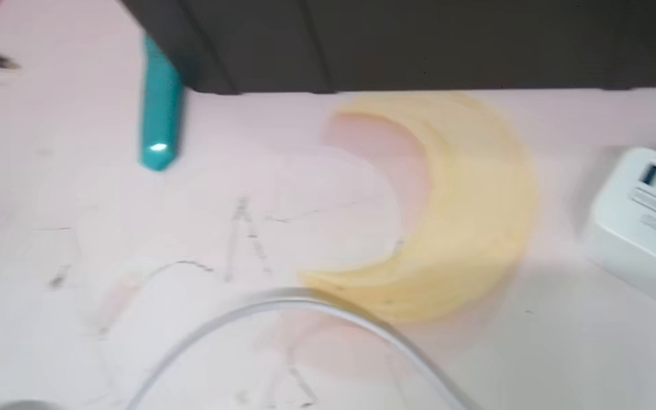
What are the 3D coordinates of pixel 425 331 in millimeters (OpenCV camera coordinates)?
(49, 58, 221)

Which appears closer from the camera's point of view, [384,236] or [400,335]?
[400,335]

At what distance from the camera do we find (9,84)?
41.7 centimetres

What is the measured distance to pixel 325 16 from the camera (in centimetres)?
25.5

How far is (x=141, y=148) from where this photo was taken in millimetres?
326

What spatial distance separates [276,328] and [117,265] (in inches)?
4.36

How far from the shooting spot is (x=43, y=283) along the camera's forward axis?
0.303 meters

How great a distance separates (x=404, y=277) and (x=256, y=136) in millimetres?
139

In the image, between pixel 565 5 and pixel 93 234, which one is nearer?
pixel 565 5

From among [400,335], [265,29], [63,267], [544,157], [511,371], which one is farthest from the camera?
[63,267]

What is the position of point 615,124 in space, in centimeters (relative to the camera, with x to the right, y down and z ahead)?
(16.8, -4.4, 24.8)

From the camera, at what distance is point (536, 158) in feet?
0.826

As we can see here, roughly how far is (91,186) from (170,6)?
0.129 meters

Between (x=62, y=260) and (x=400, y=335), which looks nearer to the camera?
(x=400, y=335)

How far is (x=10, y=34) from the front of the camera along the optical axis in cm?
45.7

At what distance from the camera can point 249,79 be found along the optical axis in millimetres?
321

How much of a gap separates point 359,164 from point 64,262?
0.186 metres

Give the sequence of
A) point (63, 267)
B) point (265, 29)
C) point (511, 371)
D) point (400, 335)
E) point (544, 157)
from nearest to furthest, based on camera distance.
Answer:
point (511, 371) → point (400, 335) → point (544, 157) → point (265, 29) → point (63, 267)

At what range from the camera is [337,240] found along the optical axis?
0.261m

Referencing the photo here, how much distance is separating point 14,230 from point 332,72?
0.225m

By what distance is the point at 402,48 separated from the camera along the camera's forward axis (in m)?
0.265

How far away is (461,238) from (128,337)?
0.610 ft

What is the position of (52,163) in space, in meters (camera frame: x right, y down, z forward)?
(-0.186, -0.026, 0.356)
